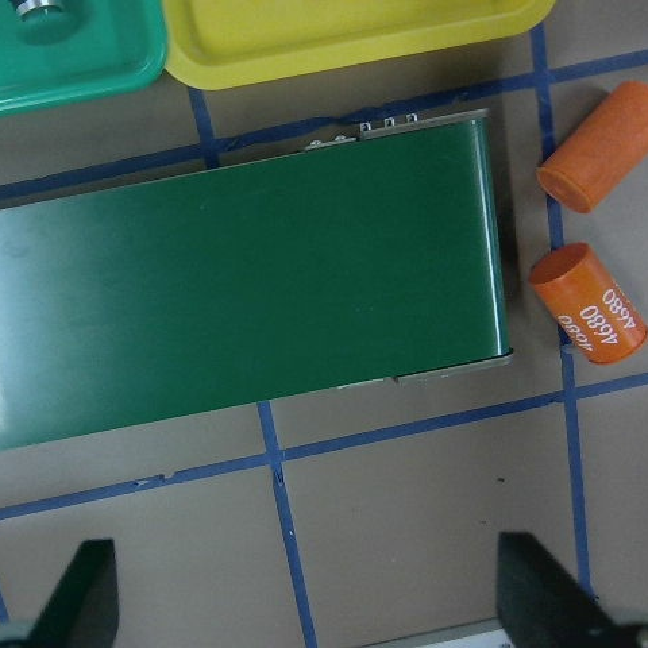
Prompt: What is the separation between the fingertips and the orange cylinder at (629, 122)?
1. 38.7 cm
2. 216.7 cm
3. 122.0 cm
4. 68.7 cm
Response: 1.

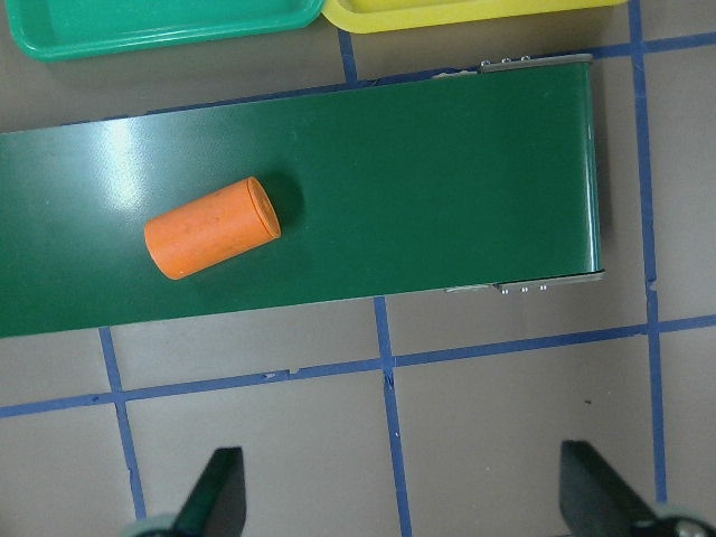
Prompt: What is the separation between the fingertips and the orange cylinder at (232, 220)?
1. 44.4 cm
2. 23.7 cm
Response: 2.

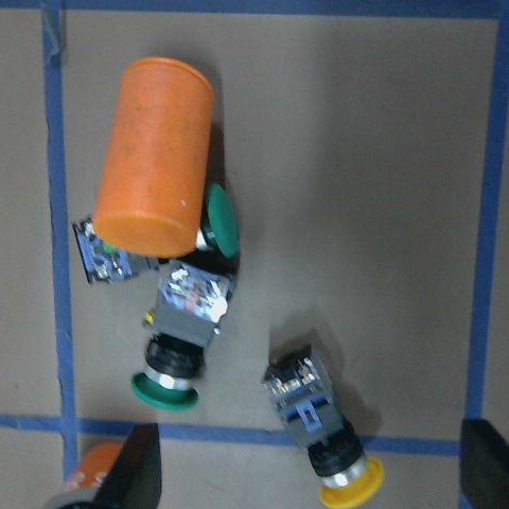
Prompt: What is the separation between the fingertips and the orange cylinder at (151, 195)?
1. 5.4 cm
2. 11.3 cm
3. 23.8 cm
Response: 2.

